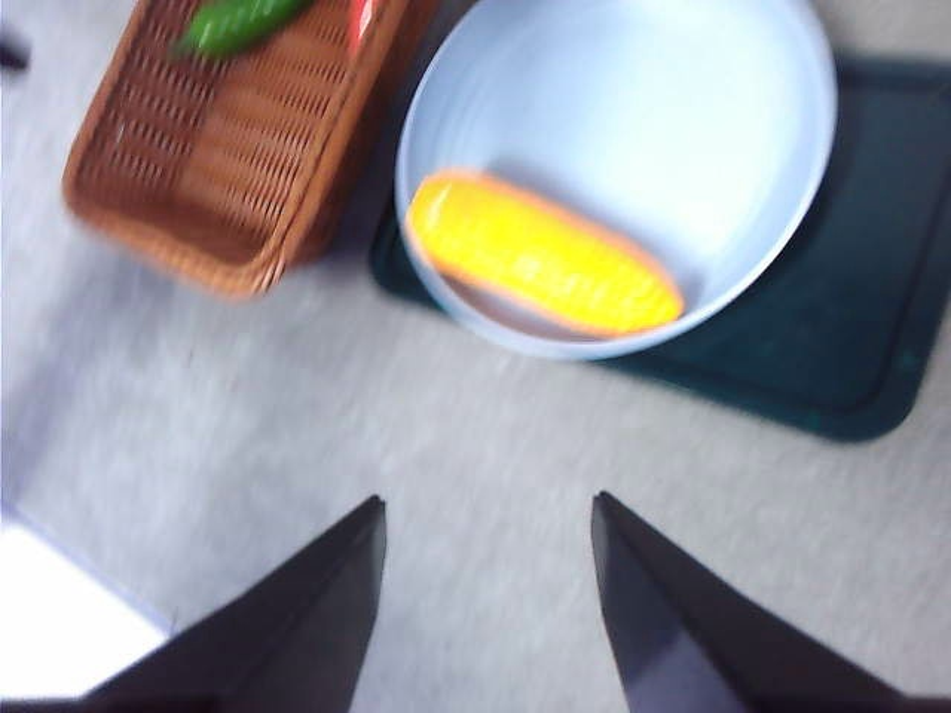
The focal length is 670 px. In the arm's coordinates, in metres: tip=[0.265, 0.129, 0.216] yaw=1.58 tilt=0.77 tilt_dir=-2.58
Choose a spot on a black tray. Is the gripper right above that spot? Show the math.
Black tray: at (820, 349)
Going straight down, the gripper lands at: (688, 528)
Gap right in the image ≈ 0.059 m
Gap up in the image ≈ 0.070 m
Image right, in the arm's axes = (cos(yaw), sin(yaw)) = (cos(1.58), sin(1.58)) = (-0.009, 1.000)
Image up, in the arm's axes = (-sin(yaw), cos(yaw)) = (-1.000, -0.009)
Move = gap right × image right + gap up × image up = 0.059 × (-0.009, 1.000) + 0.070 × (-1.000, -0.009) = (-0.071, 0.058) m
Goal = tip + move = (0.265, 0.129) + (-0.071, 0.058) = (0.194, 0.187) m
Length of the move = √((-0.071)² + 0.058²) = 0.092 m
Lined up (within 0.02 m)? 0.092 ≥ 0.02, so no
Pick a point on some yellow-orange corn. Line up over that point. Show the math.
Yellow-orange corn: at (494, 236)
Going straight down, the gripper lands at: (688, 528)
Gap right in the image ≈ -0.065 m
Gap up in the image ≈ 0.125 m
Image right, in the arm's axes = (cos(yaw), sin(yaw)) = (cos(1.58), sin(1.58)) = (-0.009, 1.000)
Image up, in the arm's axes = (-sin(yaw), cos(yaw)) = (-1.000, -0.009)
Move = gap right × image right + gap up × image up = -0.065 × (-0.009, 1.000) + 0.125 × (-1.000, -0.009) = (-0.124, -0.066) m
Goal = tip + move = (0.265, 0.129) + (-0.124, -0.066) = (0.141, 0.063) m
Length of the move = √((-0.124)² + (-0.066)²) = 0.140 m
Lined up before the move (within 0.02 m)? 0.140 ≥ 0.02, so no
